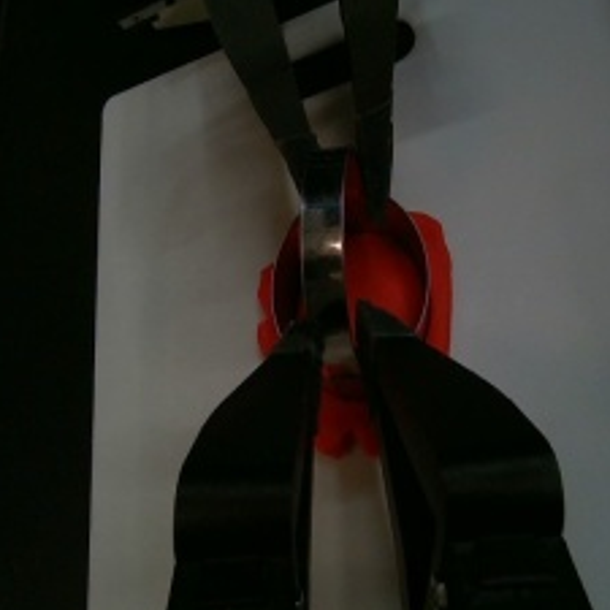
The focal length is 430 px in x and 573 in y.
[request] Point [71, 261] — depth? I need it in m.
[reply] 0.222 m.
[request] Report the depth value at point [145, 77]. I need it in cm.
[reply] 24.5 cm.
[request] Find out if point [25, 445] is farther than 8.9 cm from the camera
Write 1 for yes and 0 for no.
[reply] 1
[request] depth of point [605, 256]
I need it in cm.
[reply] 15.3 cm.
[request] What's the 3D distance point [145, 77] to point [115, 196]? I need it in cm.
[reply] 6.0 cm.
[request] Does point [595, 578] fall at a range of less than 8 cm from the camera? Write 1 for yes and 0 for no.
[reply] 0
